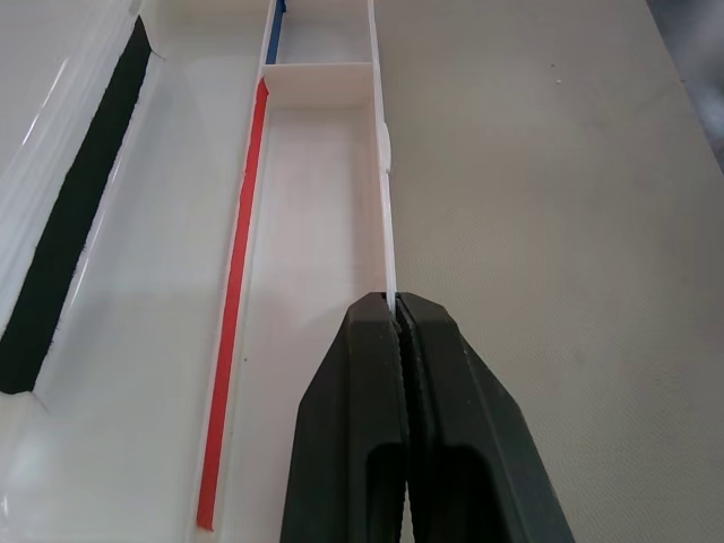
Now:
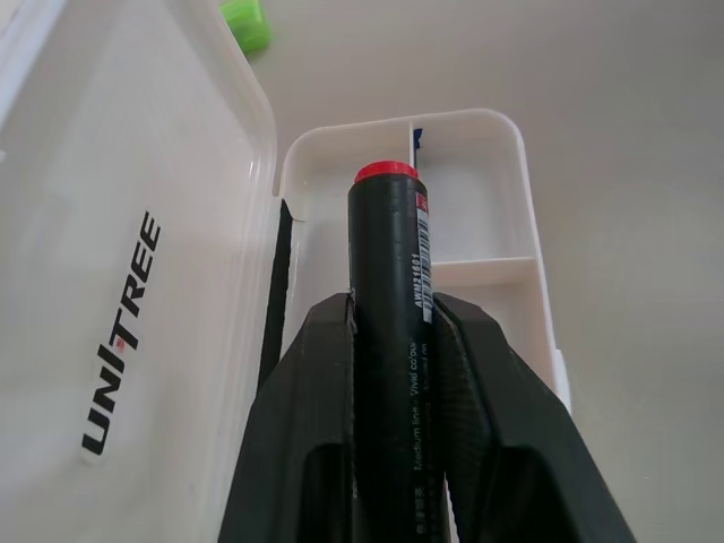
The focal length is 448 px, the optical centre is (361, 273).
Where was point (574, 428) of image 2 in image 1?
on the gripper
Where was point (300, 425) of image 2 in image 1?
on the gripper
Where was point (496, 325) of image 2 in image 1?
on the gripper
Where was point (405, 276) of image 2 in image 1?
out of view
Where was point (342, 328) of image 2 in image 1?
on the gripper
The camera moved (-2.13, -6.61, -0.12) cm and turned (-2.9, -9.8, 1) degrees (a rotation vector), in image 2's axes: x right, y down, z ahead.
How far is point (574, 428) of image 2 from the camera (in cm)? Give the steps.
In image 1: it moves with the camera, so can't triangulate
Estimated depth ≈ 6.1 cm
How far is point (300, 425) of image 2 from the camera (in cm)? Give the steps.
In image 1: it moves with the camera, so can't triangulate
Estimated depth ≈ 6.0 cm
